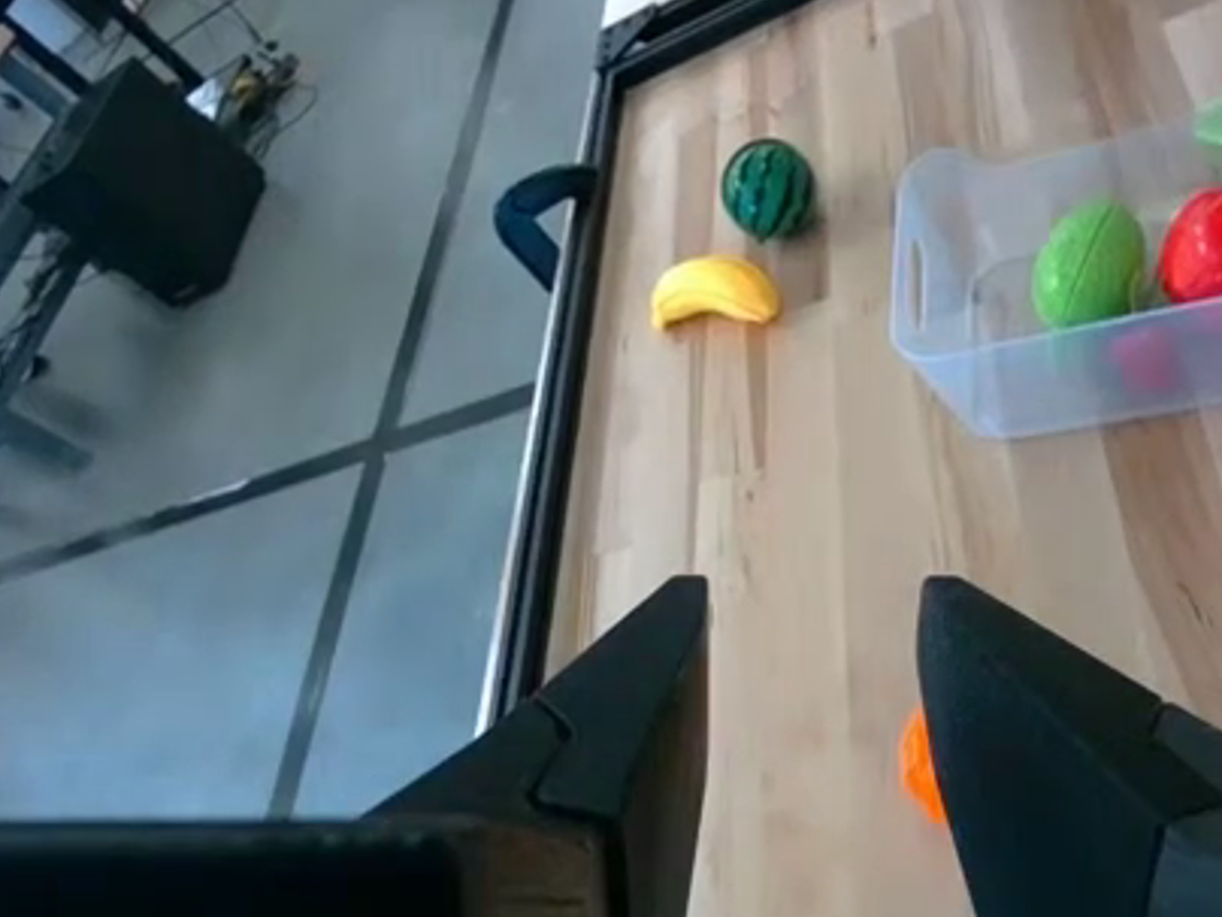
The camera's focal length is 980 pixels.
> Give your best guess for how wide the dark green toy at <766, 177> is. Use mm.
59 mm
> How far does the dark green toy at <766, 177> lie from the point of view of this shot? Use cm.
60.9 cm
